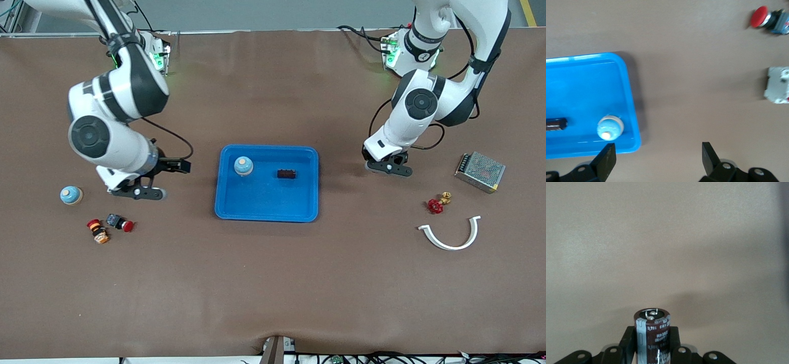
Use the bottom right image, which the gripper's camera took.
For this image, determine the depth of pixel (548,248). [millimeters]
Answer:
Looks like 214 mm.
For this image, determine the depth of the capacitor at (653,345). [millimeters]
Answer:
Looks like 136 mm.
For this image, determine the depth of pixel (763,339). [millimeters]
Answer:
Looks like 237 mm.
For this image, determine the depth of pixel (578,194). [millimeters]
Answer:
Looks like 205 mm.
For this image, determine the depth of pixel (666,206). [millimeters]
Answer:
Looks like 209 mm.
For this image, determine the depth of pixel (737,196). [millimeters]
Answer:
Looks like 210 mm.
